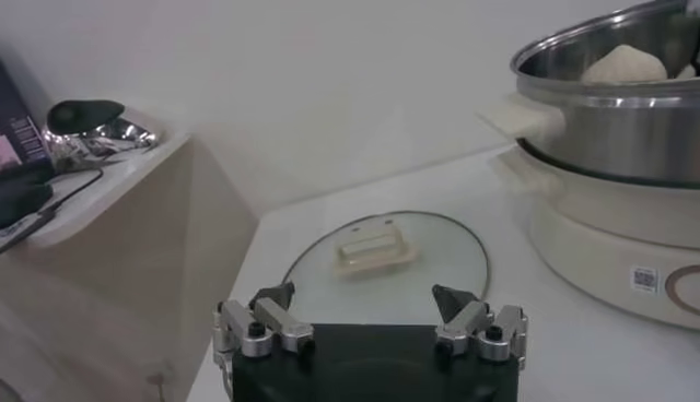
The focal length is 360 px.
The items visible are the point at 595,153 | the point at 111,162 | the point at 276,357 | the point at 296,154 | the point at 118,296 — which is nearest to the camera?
the point at 276,357

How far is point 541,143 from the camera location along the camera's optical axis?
1.061 ft

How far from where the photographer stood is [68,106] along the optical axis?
0.599m

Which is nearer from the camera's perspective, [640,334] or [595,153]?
[595,153]

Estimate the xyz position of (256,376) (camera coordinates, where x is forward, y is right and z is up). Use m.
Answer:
(0.131, -0.035, -0.064)

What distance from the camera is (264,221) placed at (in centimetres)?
72.3

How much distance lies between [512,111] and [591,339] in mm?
218

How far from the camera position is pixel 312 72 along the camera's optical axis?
62.5 cm

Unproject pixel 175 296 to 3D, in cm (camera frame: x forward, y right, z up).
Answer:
(88.1, -43.4, -23.2)

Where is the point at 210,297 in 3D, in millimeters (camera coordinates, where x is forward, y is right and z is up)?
(883, -348, -235)

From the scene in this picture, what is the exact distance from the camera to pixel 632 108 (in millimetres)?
234

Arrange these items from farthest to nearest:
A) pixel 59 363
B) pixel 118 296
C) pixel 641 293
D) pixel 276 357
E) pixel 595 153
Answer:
pixel 59 363 > pixel 118 296 > pixel 641 293 > pixel 595 153 > pixel 276 357

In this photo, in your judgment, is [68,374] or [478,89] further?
[68,374]

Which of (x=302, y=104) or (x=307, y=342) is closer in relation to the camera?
(x=307, y=342)

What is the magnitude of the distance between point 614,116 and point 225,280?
81.4 cm

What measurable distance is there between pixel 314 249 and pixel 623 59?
45.3 cm

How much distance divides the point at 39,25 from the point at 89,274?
0.540m

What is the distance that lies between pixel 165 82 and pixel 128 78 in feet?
0.212

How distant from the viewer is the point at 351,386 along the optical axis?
0.416ft

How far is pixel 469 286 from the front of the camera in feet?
1.372

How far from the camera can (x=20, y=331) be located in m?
0.936

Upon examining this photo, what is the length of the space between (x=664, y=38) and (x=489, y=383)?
0.455m

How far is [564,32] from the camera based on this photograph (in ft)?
1.298
